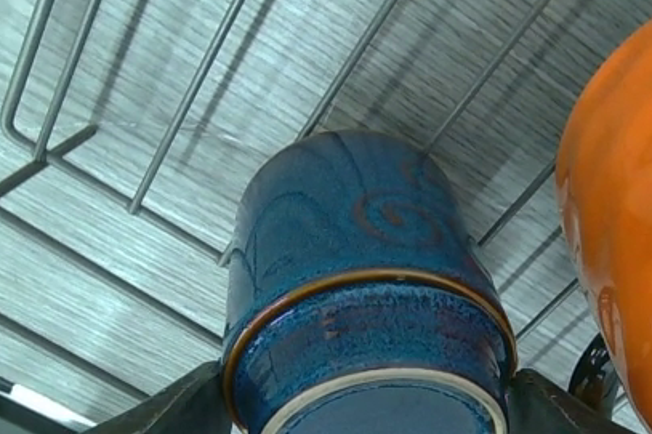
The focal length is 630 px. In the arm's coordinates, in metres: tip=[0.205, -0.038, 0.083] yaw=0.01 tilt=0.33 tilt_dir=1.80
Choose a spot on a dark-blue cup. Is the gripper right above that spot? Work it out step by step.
Dark-blue cup: at (370, 345)
Where the gripper would land: (370, 381)
Gap right in the picture ≈ 0.001 m
Gap up in the picture ≈ 0.025 m
Picture right, in the arm's axes = (cos(yaw), sin(yaw)) = (cos(0.01), sin(0.01)) = (1.000, 0.010)
Picture up, in the arm's axes = (-sin(yaw), cos(yaw)) = (-0.010, 1.000)
Move = gap right · picture right + gap up · picture up = 0.001 · (1.000, 0.010) + 0.025 · (-0.010, 1.000) = (0.001, 0.025) m
Goal = tip + move = (0.205, -0.038) + (0.001, 0.025) = (0.206, -0.013) m
Length of the move = √(0.001² + 0.025²) = 0.025 m
Lined up (within 0.02 m)? 0.025 ≥ 0.02, so no
